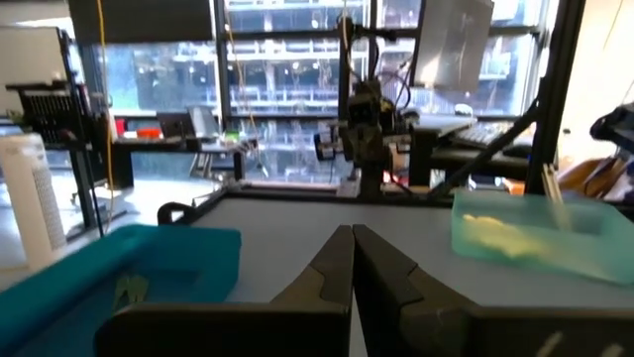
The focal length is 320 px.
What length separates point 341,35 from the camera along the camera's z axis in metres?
1.27

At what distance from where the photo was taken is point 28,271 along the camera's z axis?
2176mm

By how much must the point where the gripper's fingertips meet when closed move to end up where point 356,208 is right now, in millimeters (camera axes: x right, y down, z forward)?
(74, 43, 639)

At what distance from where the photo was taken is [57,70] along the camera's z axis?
3.20 metres

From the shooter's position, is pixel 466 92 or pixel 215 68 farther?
pixel 215 68

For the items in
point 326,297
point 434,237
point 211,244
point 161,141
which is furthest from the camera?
point 161,141

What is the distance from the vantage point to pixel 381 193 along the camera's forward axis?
78.2 cm

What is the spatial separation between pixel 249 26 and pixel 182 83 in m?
1.02

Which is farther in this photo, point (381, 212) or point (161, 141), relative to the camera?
point (161, 141)

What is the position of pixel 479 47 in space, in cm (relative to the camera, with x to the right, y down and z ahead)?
(67.1, -56.4, 133.1)

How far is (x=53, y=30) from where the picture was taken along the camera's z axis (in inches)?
123.82

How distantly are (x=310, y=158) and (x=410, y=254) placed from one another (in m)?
3.25

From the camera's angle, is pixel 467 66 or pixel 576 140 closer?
pixel 467 66

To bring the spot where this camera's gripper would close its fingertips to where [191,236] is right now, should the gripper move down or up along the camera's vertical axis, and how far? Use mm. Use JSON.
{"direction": "down", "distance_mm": 63}

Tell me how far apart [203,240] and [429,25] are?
94.1 centimetres

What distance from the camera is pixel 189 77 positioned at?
372.0 centimetres

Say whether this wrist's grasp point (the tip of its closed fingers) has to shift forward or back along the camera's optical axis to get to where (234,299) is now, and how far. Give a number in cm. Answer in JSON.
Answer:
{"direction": "forward", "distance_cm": 31.6}

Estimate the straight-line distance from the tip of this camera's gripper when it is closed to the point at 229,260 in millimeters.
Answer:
352

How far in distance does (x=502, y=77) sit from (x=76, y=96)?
376.8 centimetres

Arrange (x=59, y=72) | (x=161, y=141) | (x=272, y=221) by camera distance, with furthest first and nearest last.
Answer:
(x=59, y=72)
(x=161, y=141)
(x=272, y=221)

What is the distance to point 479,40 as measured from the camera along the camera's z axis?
131.4 centimetres

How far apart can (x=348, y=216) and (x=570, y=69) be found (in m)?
0.54

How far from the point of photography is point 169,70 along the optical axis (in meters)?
3.73

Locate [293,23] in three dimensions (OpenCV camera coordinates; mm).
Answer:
(-287, -1740, 3506)

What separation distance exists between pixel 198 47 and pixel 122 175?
1813 millimetres

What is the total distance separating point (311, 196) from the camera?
2.638ft

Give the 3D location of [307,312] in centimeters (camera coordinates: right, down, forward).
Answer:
(-0.1, 1.4, 3.5)
